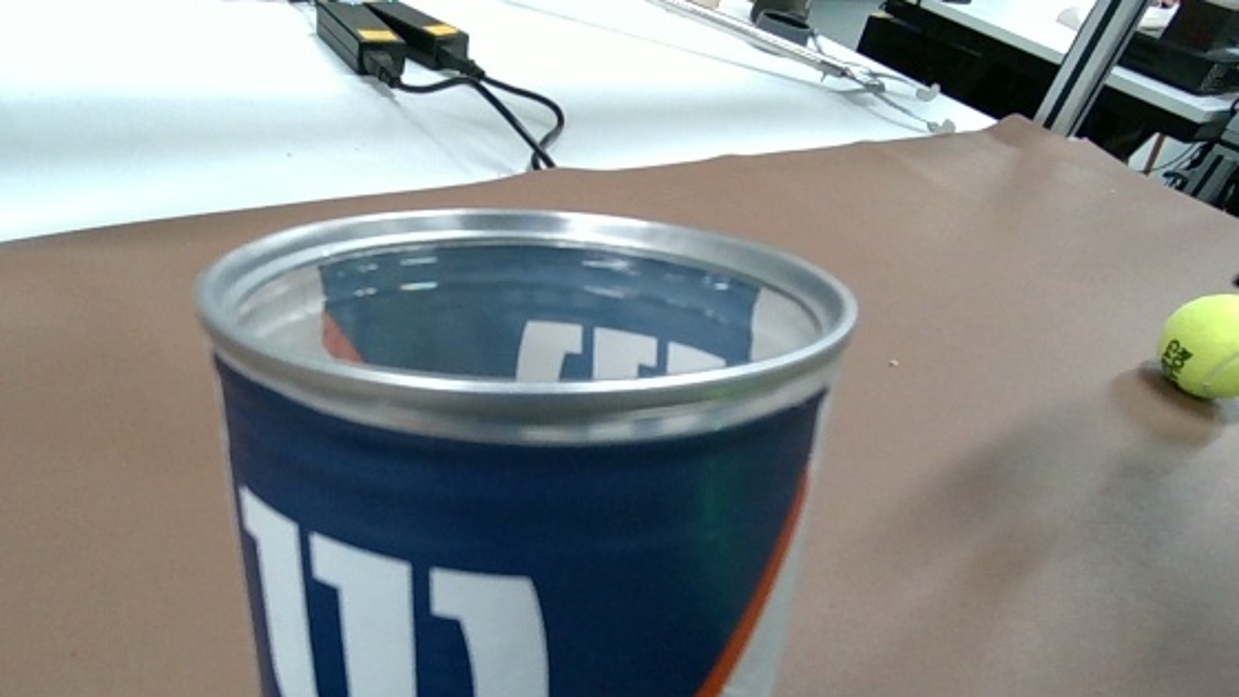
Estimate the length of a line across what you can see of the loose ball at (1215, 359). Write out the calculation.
Real size ~ 6.6 cm
Opposite edges: (1215, 295), (1215, 399)
Size in pixels = 399 - 295 = 104 px
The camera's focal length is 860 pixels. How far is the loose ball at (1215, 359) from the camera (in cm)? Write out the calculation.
Depth = focal length * real size / size in pixels = 860 * 6.6 / 104 = 54.6 cm
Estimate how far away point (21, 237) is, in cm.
44.9
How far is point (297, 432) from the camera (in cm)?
8.4
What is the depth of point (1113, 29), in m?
0.892
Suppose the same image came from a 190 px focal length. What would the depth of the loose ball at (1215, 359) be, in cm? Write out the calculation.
Depth = focal length * real size / size in pixels = 190 * 6.6 / 104 = 12.1 cm
